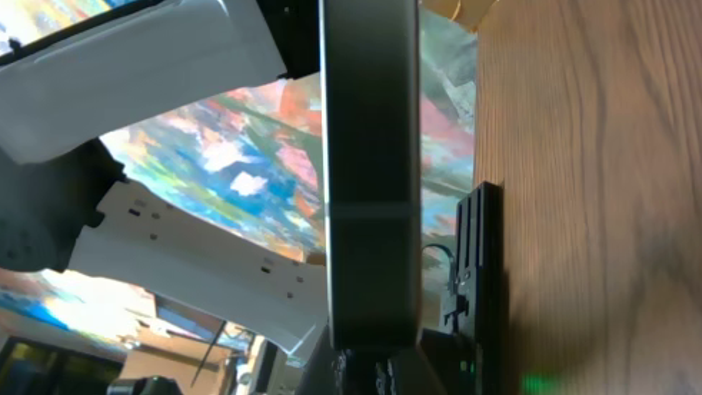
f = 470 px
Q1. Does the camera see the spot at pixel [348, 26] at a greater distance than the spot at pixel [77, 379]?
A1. no

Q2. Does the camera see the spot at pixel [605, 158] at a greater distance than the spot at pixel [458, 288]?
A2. no

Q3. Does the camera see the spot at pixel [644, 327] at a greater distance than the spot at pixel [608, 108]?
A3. no

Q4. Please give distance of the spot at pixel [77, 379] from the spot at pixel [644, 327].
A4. 505.7 cm

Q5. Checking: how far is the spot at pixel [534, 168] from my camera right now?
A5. 46.4 cm

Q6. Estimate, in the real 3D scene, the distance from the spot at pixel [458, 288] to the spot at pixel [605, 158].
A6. 19.2 cm

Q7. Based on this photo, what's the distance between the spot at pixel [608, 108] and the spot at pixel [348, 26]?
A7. 39.0 cm

